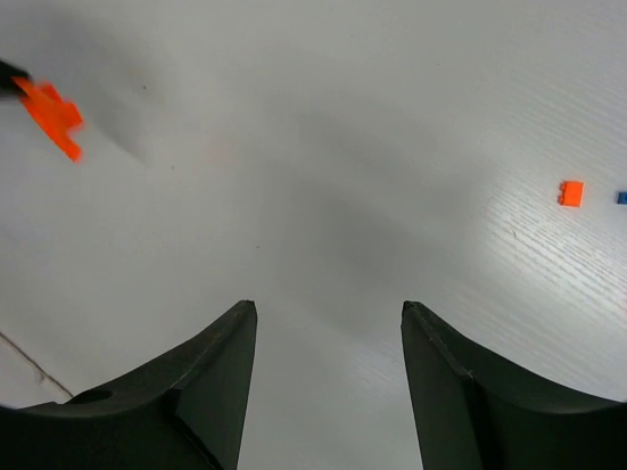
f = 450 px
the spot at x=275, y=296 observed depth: 0.353 meters
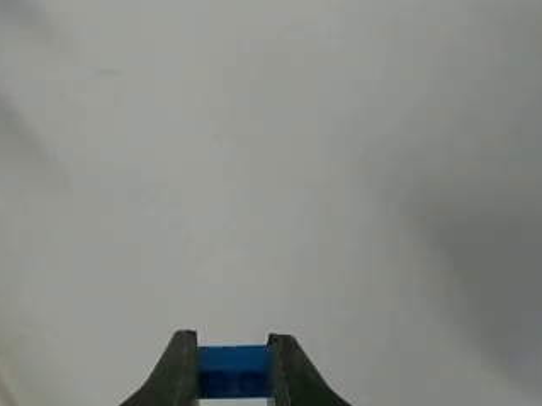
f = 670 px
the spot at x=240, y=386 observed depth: 0.133 meters
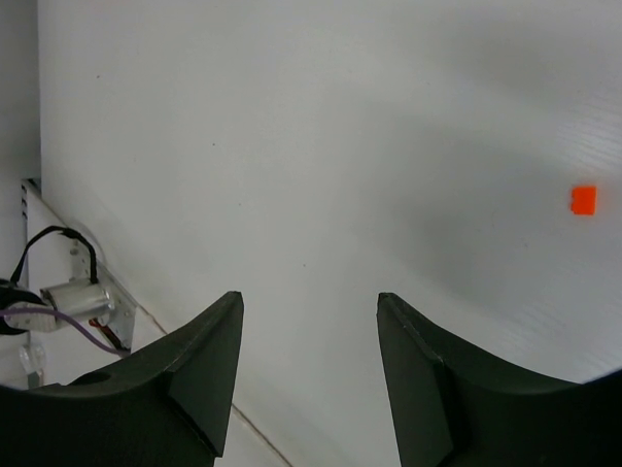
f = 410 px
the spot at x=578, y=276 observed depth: 0.239 meters
